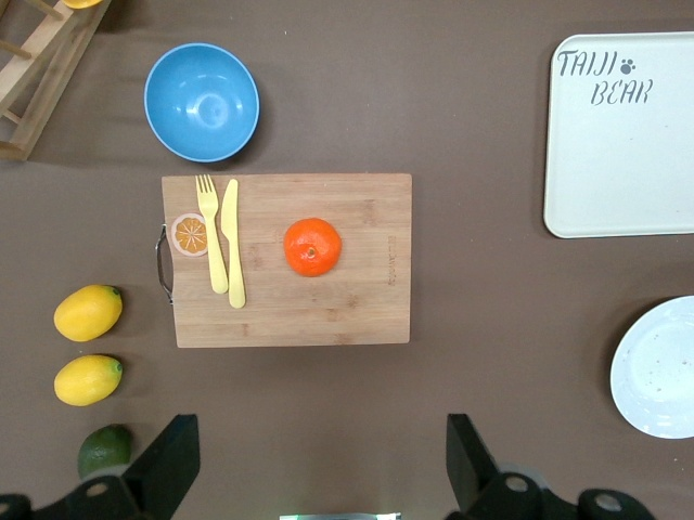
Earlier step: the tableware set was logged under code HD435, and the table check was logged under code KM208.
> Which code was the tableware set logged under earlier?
The tableware set was logged under code HD435.
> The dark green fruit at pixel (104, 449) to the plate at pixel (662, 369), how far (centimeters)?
The dark green fruit at pixel (104, 449) and the plate at pixel (662, 369) sit about 81.9 centimeters from each other.
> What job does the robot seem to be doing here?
It seems to be arranging or picking up fruit and tableware, though the exact task isn't clear from this one view.
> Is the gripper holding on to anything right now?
No, it doesn't appear to be holding anything.
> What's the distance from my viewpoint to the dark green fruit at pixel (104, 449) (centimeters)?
From the viewpoint of this photo, the dark green fruit at pixel (104, 449) is 56.6 centimeters away.
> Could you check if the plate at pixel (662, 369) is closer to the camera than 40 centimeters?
no
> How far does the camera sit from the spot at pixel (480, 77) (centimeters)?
Along the camera's viewing axis, the spot at pixel (480, 77) is 55.5 centimeters out.
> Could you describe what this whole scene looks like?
A brown tabletop is seen from above, with a wooden cutting board holding an orange fruit and a yellow fork and knife. Around it are a blue bowl, two lemons, a dark green fruit, a white tray with writing on it and a round white dish. Part of a wooden rack shows in the top left corner, and two dark gripper parts reach in from the bottom.
